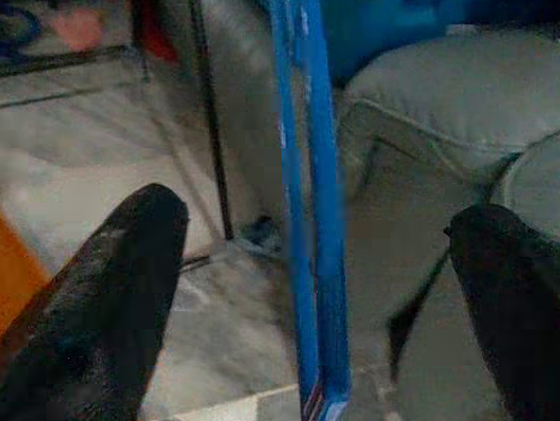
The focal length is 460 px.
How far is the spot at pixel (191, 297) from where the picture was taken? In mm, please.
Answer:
About 911 mm
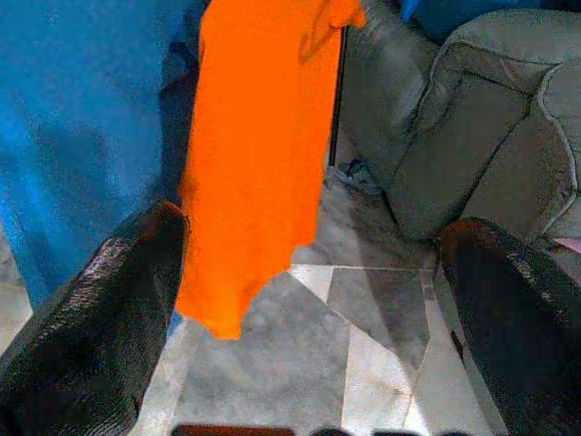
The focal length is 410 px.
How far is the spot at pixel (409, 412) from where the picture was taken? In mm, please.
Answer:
About 793 mm
